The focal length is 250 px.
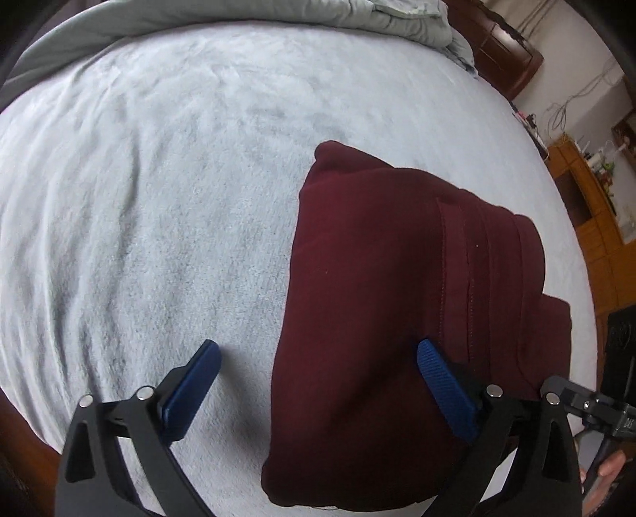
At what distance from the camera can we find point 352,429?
96mm

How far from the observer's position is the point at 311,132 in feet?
0.633

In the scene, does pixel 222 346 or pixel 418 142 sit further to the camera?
pixel 418 142

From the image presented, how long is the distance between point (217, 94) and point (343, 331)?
0.235m

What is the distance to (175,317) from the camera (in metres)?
0.110

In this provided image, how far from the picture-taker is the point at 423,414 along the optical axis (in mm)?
99

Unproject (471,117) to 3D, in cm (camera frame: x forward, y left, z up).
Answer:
(42.2, -37.0, 36.8)

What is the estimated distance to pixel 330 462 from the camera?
0.088m

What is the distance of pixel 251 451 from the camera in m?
0.098

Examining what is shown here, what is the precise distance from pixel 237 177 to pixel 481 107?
83.3 cm

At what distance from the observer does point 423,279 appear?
4.78 inches

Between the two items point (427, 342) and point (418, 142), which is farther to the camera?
point (418, 142)

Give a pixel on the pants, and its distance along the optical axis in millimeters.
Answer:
(400, 302), 117 millimeters

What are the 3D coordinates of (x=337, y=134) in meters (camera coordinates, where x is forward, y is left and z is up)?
(0.203, -0.017, 0.126)

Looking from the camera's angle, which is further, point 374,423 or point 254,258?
point 254,258

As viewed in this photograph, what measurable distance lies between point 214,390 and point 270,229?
0.324 ft

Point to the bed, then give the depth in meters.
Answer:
[159, 199], 0.127 meters

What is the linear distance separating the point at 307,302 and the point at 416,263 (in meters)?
0.061

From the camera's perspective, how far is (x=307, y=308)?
0.123m
